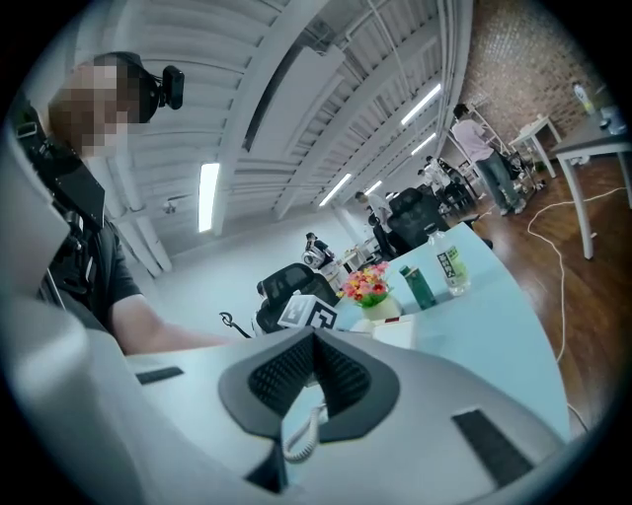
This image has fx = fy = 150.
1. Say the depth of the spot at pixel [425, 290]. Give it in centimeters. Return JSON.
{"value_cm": 33.3}
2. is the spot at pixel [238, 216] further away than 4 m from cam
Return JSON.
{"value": false}
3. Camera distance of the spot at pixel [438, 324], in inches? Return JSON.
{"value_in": 10.4}
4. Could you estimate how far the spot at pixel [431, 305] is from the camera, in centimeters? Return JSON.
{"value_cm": 33.3}
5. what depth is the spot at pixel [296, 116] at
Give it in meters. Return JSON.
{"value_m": 1.503}
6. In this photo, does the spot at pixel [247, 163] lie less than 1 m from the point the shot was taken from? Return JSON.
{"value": false}
